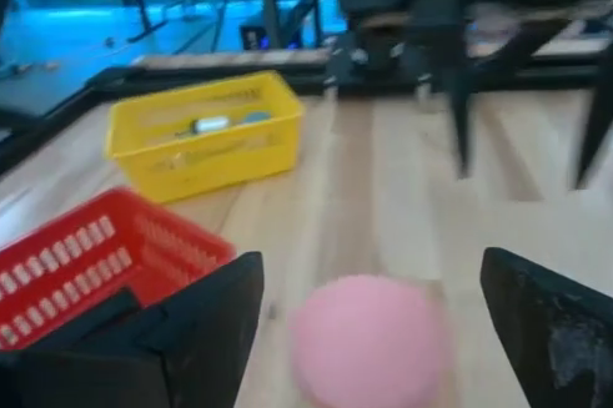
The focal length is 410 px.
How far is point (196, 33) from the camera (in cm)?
380.9
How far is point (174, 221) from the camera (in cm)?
22.7
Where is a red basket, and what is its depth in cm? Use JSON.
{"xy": [117, 245], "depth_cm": 25.9}
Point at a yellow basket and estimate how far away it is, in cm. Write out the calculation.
Position in the image: (176, 167)
Edge pixels: (111, 158), (301, 117)
Size in the image = √((301 − 111)² + (158 − 117)²) = 194 px
True size ≈ 14.4 cm
Distance from the camera = focal length × true size / size in the image = 410 × 14.4 / 194 = 30.4 cm
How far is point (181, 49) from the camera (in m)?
3.426
